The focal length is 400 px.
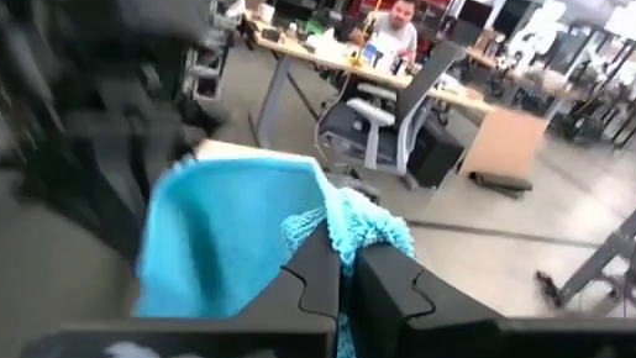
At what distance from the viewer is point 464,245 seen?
2451 mm

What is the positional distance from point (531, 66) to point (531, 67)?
2.3 centimetres

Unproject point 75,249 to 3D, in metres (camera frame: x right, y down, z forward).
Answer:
(-0.319, 0.094, 0.511)

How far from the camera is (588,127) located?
4.596m

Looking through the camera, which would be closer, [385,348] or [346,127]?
[385,348]

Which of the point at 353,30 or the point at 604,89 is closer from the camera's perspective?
the point at 353,30

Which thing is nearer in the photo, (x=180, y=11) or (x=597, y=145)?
(x=180, y=11)

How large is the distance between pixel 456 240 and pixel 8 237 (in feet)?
7.673

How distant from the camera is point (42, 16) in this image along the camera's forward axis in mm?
175

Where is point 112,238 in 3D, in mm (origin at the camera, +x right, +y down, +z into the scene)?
(-96, 28, 182)

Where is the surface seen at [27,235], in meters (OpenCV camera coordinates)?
(-0.378, 0.073, 0.501)

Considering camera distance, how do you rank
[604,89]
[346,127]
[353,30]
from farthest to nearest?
1. [604,89]
2. [353,30]
3. [346,127]

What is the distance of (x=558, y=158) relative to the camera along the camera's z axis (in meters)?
4.303

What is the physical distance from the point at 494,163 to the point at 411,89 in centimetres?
149.0

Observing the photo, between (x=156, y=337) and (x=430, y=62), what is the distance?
231.3 centimetres

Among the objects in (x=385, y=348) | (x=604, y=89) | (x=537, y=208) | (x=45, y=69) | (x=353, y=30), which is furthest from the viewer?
(x=604, y=89)

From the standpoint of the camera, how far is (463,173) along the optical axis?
3268 mm

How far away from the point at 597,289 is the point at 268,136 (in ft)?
6.891

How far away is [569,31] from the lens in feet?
14.229

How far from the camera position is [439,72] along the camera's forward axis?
204.8cm

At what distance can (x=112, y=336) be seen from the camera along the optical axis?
3.4 centimetres

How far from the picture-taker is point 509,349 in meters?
0.036

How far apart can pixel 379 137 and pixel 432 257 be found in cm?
73.1
